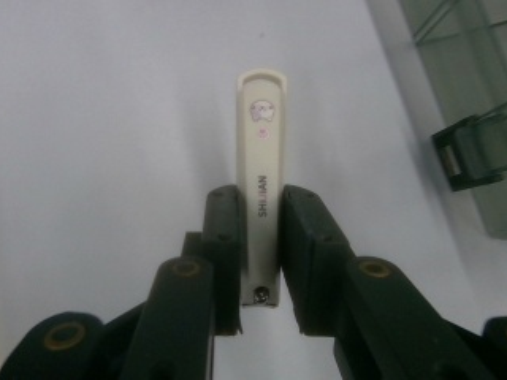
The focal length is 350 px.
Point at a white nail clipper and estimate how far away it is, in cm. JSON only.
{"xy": [260, 143], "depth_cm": 8.2}
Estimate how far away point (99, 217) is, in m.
0.150
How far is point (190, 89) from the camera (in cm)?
15.8
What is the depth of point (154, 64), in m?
0.160
